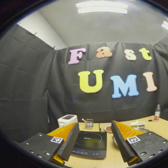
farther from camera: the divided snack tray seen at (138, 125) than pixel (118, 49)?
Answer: no
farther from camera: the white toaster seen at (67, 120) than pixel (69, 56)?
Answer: no
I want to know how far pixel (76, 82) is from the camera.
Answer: 105.0 cm
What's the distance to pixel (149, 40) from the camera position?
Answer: 126.1 cm
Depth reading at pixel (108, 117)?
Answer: 84.6 cm
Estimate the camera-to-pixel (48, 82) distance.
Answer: 113.4 cm
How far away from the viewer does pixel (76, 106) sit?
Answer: 97.6 cm
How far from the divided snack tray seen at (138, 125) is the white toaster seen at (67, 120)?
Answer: 72.2 cm
